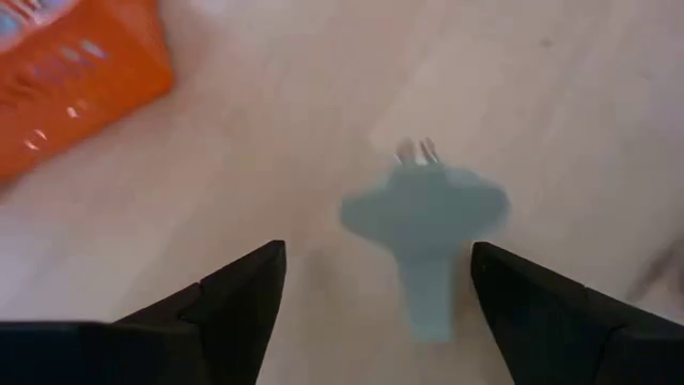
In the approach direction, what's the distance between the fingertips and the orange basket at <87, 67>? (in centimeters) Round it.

About 4 centimeters.

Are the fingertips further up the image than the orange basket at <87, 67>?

No.

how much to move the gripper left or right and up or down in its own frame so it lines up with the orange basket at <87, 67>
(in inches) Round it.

Left by 4 inches, up by 2 inches.

